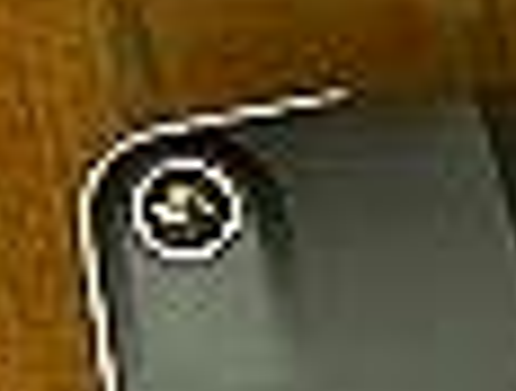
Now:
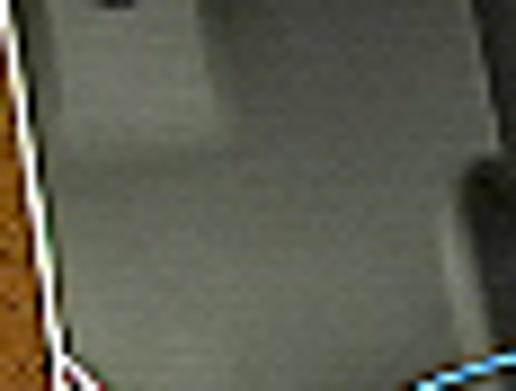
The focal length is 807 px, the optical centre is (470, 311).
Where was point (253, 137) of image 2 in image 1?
[318, 376]
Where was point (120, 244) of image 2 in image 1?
out of view
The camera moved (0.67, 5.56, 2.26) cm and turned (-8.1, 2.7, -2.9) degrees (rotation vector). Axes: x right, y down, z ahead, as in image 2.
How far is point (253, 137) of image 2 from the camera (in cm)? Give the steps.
In image 1: (318, 376)
Lens distortion: small
Without the rotation = (318, 376) rotated by (8.1, -2.7, 2.9) degrees = (278, 253)
Disparity in y = 253 - 137 = 116 px
Pixels from centre = 253 - 311 = -58 px
Depth = (focal length * move down - pixels from centre * move ahead) / disparity = (807 * 5.56 - (-58) * 2.26) / 116 = (4486.92 - (-131.08)) / 116 = 4618 / 116 = 39.8 cm
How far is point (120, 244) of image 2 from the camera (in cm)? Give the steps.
In image 1: out of view, so can't triangulate
Estimated depth ≈ 37.9 cm
